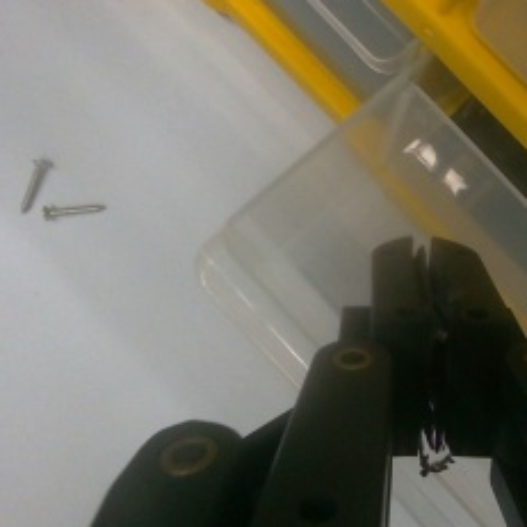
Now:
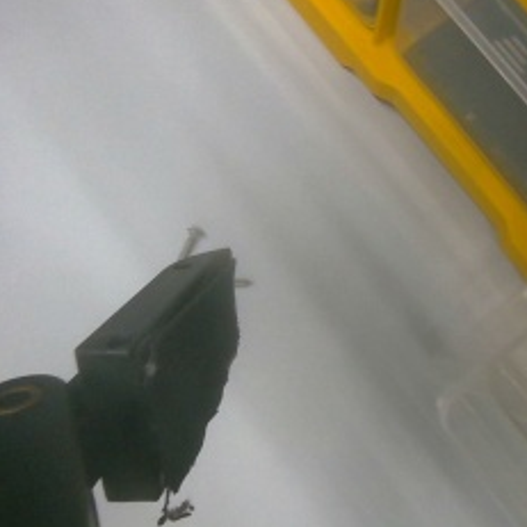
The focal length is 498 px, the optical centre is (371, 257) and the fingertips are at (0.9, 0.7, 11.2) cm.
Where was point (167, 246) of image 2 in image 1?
[15, 179]
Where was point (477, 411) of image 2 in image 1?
[221, 267]
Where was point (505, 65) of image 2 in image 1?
out of view
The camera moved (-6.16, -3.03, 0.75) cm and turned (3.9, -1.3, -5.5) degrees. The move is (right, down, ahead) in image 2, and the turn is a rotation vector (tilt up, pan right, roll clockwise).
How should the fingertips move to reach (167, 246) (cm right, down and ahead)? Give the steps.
Match in image 1: (15, 179)
Lens distortion: small
Without the rotation = (15, 179) rotated by (-3.9, 1.3, 5.5) degrees = (43, 182)
Disparity in x = 43 - 167 = -124 px
Pixels from centre = 43 - 371 = -328 px
Depth = (focal length * move right - pixels from centre * move ahead) / disparity = (498 * (-6.16) - (-328) * 0.75) / (-124) = (-3067.68 - (-246)) / (-124) = -2821.68 / (-124) = 22.8 cm
Right of the camera = (x - centre x) * depth / focal length = (167 - 371) * 22.8 / 498 = -9.3 cm
Down from the camera = (y - centre y) * depth / focal length = (246 - 257) * 22.8 / 498 = -0.5 cm
From the fingertips = (right, down, depth) - fingertips = (-9.3, -0.5, 22.8) - (0.9, 0.7, 11.2) = (-10.2, -1.2, 11.6) cm
Between the fingers? no
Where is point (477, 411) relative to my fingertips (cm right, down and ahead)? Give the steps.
Match in image 1: (221, 267)
Lens distortion: small
Without the rotation = (221, 267) rotated by (-3.9, 1.3, 5.5) degrees = (231, 287)
Disparity in x = 231 - 477 = -246 px
Pixels from centre = 231 - 371 = -140 px
Depth = (focal length * move right - pixels from centre * move ahead) / disparity = (498 * (-6.16) - (-140) * 0.75) / (-246) = (-3067.68 - (-105)) / (-246) = -2962.68 / (-246) = 12.0 cm
Right of the camera = (x - centre x) * depth / focal length = (477 - 371) * 12.0 / 498 = 2.6 cm
Down from the camera = (y - centre y) * depth / focal length = (411 - 257) * 12.0 / 498 = 3.7 cm
From the fingertips = (right, down, depth) - fingertips = (2.6, 3.7, 12.0) - (0.9, 0.7, 11.2) = (1.7, 3.0, 0.8) cm
Between the fingers? no
